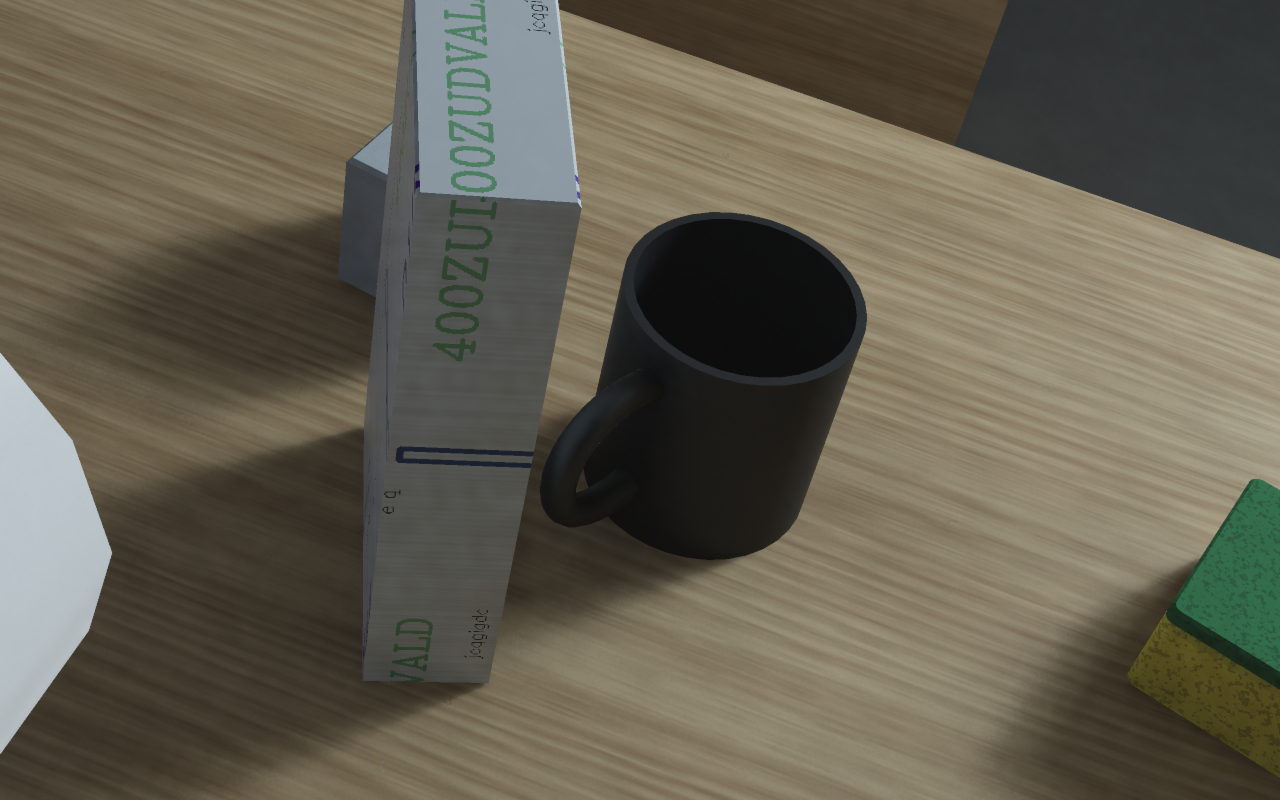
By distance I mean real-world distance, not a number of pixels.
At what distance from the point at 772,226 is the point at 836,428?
85 millimetres

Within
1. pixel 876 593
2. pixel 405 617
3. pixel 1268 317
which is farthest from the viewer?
pixel 1268 317

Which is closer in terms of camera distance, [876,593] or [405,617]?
[405,617]

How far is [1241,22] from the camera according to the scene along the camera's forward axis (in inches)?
81.44

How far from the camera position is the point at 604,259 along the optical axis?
633 mm

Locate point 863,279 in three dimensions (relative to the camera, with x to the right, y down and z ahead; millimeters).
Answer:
(79, -42, 649)

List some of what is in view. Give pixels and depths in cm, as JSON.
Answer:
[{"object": "box", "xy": [462, 327], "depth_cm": 40.4}]

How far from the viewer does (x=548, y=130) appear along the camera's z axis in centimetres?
39.7

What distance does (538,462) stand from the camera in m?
0.565

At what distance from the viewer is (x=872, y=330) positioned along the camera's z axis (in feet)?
2.073

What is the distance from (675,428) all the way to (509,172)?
14.5 cm

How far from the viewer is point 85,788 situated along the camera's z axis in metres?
0.464

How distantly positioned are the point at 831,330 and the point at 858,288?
0.019 m

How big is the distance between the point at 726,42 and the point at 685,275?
3.430ft

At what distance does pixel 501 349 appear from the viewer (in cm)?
41.1

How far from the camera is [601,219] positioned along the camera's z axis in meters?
0.647

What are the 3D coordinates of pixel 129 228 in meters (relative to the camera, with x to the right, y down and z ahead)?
(-0.167, -0.056, 0.604)

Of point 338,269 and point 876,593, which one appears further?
point 338,269
